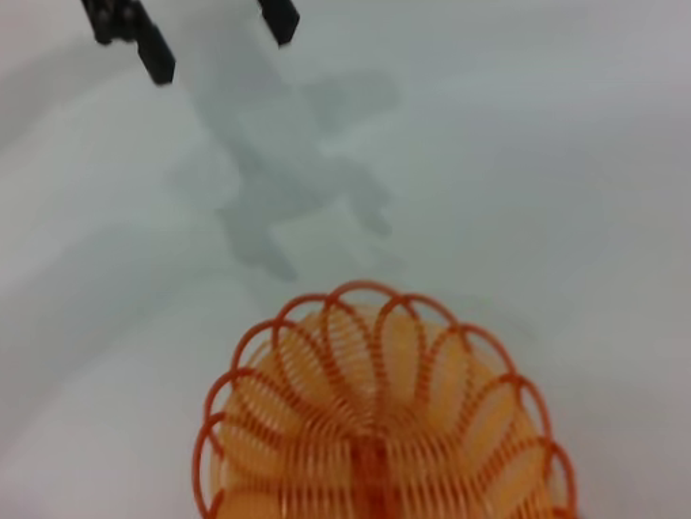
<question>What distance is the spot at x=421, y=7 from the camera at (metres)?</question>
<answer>0.656 metres</answer>
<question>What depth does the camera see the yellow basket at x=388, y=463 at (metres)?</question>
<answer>0.330 metres</answer>
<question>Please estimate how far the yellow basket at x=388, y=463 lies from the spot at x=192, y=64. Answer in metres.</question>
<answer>0.377 metres</answer>
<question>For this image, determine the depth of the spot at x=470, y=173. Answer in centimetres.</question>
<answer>51.2 centimetres</answer>
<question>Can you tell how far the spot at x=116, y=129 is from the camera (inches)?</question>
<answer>21.6 inches</answer>
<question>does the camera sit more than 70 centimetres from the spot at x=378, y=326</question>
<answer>No</answer>
